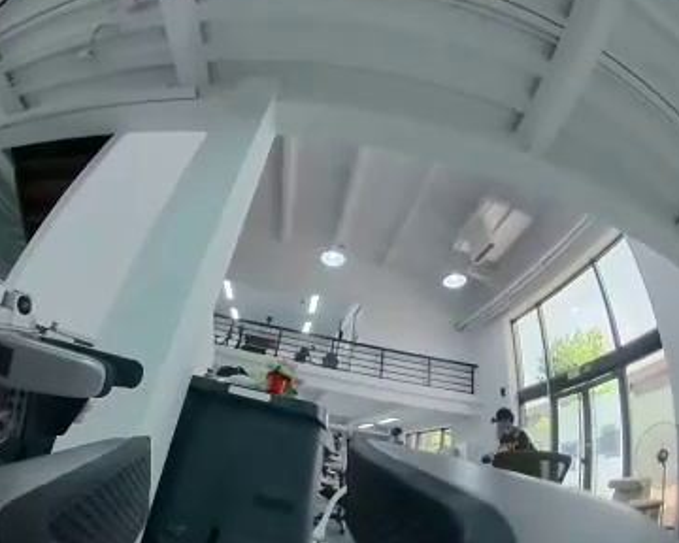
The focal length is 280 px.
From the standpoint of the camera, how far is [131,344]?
54.9cm

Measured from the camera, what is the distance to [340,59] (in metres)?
1.363

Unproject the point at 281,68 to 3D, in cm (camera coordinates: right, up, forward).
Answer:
(-23.0, 106.8, 133.4)

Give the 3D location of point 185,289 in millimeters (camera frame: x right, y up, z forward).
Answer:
(-388, -42, 653)

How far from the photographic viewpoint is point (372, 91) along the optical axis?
4.673ft

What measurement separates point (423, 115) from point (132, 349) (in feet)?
5.568

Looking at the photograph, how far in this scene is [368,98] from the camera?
4.800ft

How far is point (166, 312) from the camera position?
2.010 ft

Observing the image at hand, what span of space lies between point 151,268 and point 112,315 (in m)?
0.169

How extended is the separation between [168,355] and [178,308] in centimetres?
12.5

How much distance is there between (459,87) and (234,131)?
1.211 meters

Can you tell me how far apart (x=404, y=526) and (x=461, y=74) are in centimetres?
191.1

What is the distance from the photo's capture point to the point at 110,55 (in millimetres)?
1223

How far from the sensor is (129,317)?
1.893 ft

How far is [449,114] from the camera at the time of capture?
4.828ft

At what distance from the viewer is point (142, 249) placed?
665mm

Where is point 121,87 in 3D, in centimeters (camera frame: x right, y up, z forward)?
(-130.8, 128.7, 134.3)
